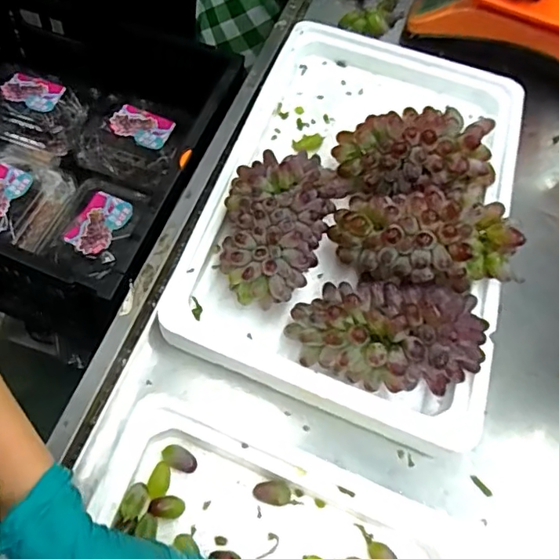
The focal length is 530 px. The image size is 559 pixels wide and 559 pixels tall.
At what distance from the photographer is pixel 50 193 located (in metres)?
0.754

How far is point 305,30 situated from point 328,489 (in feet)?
1.850

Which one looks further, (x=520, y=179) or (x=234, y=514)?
(x=520, y=179)

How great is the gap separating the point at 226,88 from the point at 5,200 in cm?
34.7

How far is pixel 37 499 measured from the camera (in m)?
0.304

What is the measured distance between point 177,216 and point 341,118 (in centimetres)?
26.9

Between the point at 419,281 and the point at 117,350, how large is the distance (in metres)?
0.298

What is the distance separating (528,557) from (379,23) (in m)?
0.655

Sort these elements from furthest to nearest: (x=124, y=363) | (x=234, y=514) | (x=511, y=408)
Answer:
(x=511, y=408) → (x=124, y=363) → (x=234, y=514)

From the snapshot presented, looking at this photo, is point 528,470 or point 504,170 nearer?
point 528,470

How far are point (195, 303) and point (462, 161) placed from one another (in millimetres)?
316

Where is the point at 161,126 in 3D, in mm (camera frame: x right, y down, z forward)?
(-181, -235, 772)

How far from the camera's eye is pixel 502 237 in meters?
0.547

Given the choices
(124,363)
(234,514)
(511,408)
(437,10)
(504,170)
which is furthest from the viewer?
(437,10)

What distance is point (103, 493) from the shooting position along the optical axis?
437 millimetres

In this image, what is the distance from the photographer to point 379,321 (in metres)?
0.490

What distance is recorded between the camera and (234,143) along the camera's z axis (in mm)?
615

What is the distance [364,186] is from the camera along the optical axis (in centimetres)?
59.9

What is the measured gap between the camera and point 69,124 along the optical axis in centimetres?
80.9

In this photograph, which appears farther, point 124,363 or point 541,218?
point 541,218

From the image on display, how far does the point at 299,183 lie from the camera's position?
0.530m

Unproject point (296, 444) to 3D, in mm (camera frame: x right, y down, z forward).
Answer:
(12, 152, 536)

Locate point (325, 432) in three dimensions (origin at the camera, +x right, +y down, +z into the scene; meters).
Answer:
(0.039, 0.140, 0.537)
